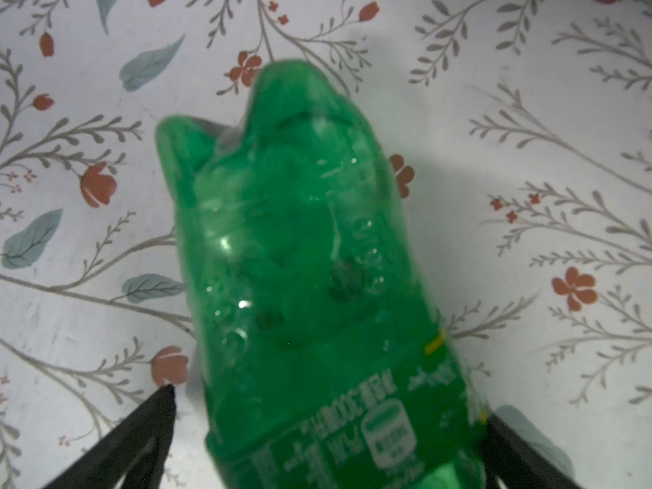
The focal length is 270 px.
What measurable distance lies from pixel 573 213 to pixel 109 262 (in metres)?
0.18

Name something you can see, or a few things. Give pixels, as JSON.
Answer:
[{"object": "green bottle", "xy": [298, 262]}]

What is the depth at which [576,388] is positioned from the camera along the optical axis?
0.334 feet

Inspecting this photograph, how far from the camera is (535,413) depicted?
0.332 ft

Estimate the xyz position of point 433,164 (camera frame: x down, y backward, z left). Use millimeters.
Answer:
(-28, -106, -40)

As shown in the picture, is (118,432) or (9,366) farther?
(9,366)

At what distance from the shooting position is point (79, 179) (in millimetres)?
105

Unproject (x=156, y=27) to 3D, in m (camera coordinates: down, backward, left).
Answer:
(-0.084, -0.109, 0.070)

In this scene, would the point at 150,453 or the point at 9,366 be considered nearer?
the point at 150,453

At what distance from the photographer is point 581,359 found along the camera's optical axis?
102 mm

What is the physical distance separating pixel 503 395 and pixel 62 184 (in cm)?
18.5

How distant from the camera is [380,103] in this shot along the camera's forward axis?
0.11m

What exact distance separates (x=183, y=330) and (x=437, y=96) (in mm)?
128

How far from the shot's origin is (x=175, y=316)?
0.336 ft

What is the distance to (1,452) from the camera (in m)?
0.10

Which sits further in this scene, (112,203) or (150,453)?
(112,203)

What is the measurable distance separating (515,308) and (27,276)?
0.19 meters

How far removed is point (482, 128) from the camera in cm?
10.7
